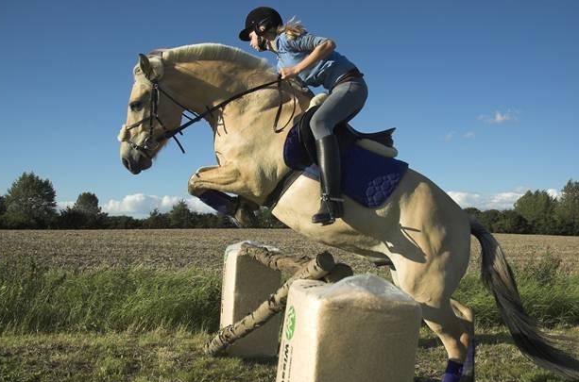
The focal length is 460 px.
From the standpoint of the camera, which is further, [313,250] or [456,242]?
[313,250]

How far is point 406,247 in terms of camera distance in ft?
10.6

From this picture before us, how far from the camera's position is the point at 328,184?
120 inches

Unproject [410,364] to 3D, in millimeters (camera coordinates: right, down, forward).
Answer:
(526, 755, 2008)

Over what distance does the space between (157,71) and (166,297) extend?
10.5 feet

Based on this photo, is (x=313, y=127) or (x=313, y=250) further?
(x=313, y=250)

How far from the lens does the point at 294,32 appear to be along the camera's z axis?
3334 millimetres

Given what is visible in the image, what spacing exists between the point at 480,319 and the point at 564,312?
5.02 feet

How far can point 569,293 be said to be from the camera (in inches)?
288

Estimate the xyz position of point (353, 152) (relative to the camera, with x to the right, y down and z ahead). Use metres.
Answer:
(0.46, -0.28, 3.32)

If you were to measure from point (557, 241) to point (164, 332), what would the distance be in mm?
38014

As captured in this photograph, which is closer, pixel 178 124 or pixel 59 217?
pixel 178 124

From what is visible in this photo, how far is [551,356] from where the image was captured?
379cm

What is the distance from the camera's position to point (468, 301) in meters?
6.79

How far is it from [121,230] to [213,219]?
8571 mm

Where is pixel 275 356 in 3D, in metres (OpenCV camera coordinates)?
(-0.14, 1.62, 4.52)

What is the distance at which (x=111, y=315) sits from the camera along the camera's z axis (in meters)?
5.48

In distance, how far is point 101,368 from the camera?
373 centimetres

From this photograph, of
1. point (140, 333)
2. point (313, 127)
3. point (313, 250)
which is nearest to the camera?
point (313, 127)

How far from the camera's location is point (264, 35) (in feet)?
11.6

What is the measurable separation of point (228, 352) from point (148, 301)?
1725 mm

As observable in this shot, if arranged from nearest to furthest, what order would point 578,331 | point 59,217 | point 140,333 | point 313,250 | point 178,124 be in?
point 178,124 → point 140,333 → point 578,331 → point 313,250 → point 59,217

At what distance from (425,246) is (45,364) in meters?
3.22
